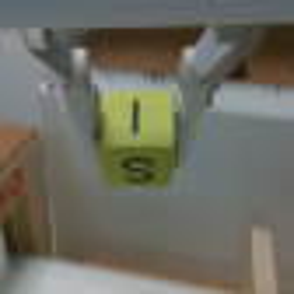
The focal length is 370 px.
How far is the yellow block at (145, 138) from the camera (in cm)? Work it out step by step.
True span ≈ 3.5 cm
Edges: (103, 138), (173, 138)
Apparent span = 173 - 103 = 70 px
Depth = focal length * true span / apparent span = 370 * 3.5 / 70 = 18.5 cm
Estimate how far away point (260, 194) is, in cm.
35.7
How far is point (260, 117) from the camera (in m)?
0.325
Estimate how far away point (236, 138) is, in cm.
33.6
